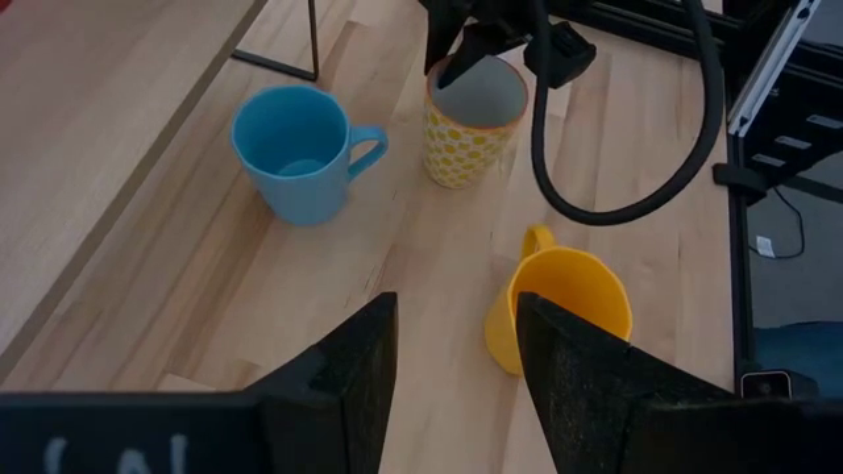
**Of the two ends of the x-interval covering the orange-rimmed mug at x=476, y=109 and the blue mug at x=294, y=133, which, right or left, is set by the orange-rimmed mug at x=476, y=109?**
right

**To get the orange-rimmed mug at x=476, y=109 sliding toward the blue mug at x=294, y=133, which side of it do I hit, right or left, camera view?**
right

